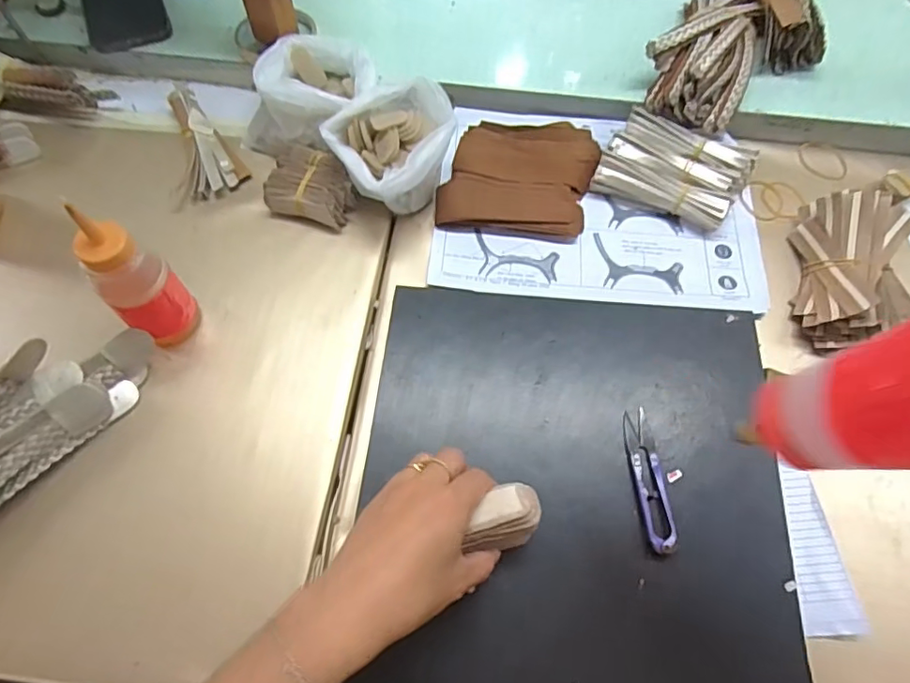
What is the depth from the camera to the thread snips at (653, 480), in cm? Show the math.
Edges: (637, 408), (671, 553)
Actual size across the view ≈ 10.8 cm
Size in the image = √((671 − 637)² + (553 − 408)²) = 149 px
Focal length ≈ 550 px
Depth = focal length × actual size / size in the image = 550 × 10.8 / 149 = 39.9 cm
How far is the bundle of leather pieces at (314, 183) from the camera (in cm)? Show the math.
Edges: (266, 178), (355, 203)
Actual size across the view ≈ 8.6 cm
Size in the image = √((355 − 266)² + (203 − 178)²) = 92 px
Depth = focal length × actual size / size in the image = 550 × 8.6 / 92 = 51.4 cm
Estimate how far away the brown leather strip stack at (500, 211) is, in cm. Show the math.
Edges: (435, 198), (583, 215)
Actual size across the view ≈ 13.7 cm
Size in the image = √((583 − 435)² + (215 − 198)²) = 149 px
Depth = focal length × actual size / size in the image = 550 × 13.7 / 149 = 50.6 cm
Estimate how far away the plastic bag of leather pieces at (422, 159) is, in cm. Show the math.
Edges: (349, 178), (453, 110)
Actual size across the view ≈ 11.3 cm
Size in the image = √((453 − 349)² + (178 − 110)²) = 124 px
Depth = focal length × actual size / size in the image = 550 × 11.3 / 124 = 50.1 cm
